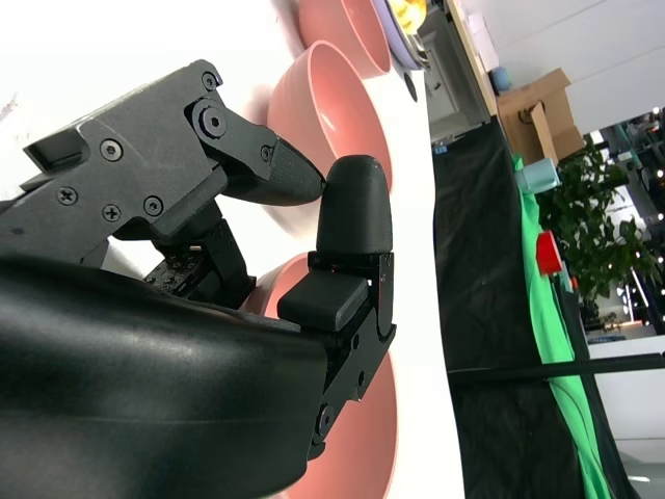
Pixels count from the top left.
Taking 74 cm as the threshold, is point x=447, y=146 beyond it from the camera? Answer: yes
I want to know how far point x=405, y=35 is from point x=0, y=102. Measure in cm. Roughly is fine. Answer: around 62 cm
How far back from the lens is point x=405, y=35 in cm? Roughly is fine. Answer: around 64 cm
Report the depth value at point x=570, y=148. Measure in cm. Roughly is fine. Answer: around 187 cm
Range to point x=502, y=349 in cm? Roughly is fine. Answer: around 79 cm
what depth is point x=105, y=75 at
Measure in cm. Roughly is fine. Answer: around 18 cm
